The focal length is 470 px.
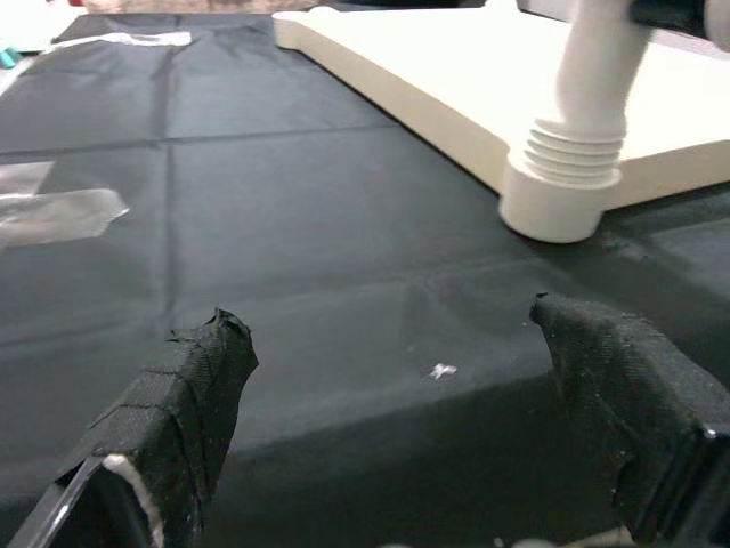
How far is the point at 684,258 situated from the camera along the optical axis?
262 millimetres

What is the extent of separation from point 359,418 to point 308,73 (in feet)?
1.497

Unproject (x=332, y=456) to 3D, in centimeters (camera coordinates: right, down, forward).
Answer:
(-1.3, 6.4, 16.2)

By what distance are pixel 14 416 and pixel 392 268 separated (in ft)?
0.550

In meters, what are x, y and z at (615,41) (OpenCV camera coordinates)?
(0.110, -0.105, 0.204)

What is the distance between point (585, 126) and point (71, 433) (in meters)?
0.257

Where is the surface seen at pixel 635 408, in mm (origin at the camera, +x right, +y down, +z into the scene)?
(41, 20, 71)

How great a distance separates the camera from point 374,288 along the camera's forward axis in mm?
228

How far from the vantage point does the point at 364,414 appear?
17.3 cm

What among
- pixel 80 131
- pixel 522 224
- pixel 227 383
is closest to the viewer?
pixel 227 383

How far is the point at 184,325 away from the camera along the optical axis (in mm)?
200

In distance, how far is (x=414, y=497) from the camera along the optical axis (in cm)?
17.7

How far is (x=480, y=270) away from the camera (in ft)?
0.802

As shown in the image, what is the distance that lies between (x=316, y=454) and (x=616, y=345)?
116 mm

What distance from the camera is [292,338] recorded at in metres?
0.198

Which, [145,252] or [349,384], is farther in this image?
[145,252]

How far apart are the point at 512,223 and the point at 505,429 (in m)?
0.134

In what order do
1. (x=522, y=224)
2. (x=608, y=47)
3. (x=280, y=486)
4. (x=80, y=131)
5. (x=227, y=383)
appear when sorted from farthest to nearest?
(x=80, y=131) → (x=522, y=224) → (x=608, y=47) → (x=280, y=486) → (x=227, y=383)

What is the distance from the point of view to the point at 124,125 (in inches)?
14.83

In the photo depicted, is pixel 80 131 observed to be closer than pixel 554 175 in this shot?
No

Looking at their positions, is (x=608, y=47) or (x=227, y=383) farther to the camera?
(x=608, y=47)

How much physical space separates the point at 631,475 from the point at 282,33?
0.650 meters

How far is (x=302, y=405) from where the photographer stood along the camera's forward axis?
173 mm
